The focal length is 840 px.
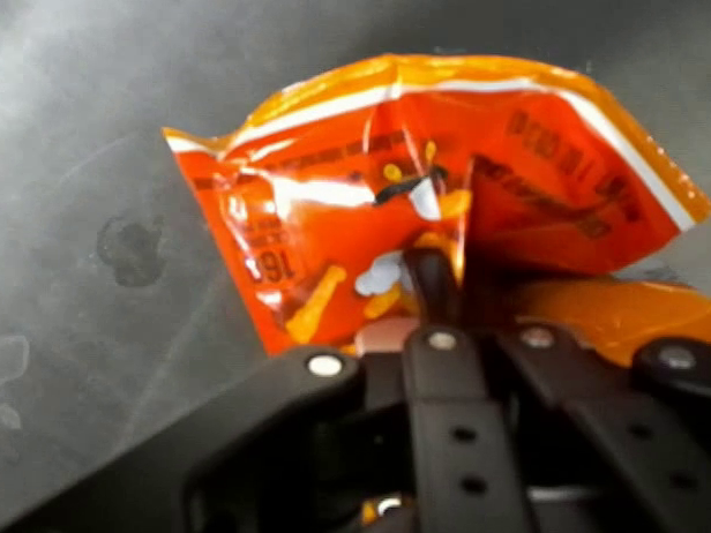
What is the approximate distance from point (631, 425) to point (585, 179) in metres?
0.062

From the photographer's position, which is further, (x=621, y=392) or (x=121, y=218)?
(x=121, y=218)

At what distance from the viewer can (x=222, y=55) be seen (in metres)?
0.235

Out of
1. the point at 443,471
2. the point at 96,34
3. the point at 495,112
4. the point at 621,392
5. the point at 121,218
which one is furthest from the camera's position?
the point at 121,218

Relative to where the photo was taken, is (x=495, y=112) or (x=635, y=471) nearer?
(x=635, y=471)

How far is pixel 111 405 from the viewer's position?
28.1 centimetres

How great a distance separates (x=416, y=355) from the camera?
0.119 m

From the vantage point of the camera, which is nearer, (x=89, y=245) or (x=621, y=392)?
(x=621, y=392)

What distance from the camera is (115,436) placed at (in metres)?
0.286

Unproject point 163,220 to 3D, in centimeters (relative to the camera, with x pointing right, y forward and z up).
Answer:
(-5.9, 25.5, 1.4)

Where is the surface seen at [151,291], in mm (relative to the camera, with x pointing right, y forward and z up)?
(-65, 265, -8)

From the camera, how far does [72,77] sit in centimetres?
23.2

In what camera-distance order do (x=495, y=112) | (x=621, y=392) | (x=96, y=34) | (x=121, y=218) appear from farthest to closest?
(x=121, y=218), (x=96, y=34), (x=495, y=112), (x=621, y=392)

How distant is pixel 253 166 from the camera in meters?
0.158

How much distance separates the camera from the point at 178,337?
0.273m

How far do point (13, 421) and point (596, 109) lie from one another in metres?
0.218

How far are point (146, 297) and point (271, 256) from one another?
0.368 feet

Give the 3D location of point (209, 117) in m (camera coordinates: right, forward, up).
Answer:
(-0.043, 0.243, 0.044)

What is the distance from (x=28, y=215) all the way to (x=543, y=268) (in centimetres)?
15.9

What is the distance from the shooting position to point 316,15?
0.766 feet

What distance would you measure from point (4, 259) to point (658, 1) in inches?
8.18

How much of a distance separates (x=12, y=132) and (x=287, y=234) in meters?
0.119

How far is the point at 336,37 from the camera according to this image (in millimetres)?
237
